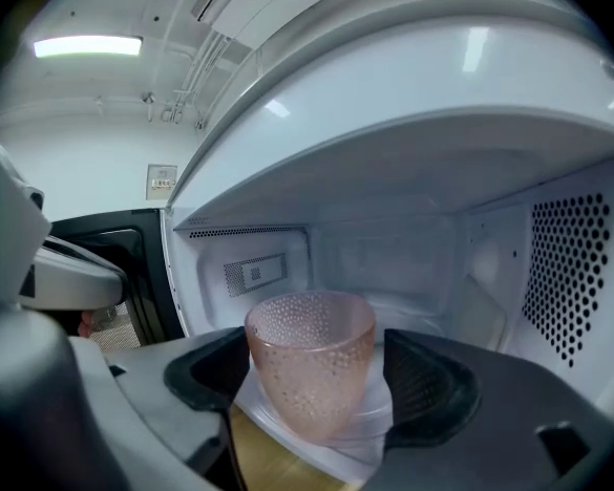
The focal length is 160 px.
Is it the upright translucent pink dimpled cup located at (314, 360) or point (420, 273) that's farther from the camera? point (420, 273)
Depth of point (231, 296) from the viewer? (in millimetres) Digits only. 230
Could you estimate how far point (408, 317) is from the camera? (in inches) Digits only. 9.5
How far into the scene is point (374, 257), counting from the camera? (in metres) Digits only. 0.288
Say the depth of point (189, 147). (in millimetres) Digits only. 1964
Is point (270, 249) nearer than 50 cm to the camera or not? Yes.
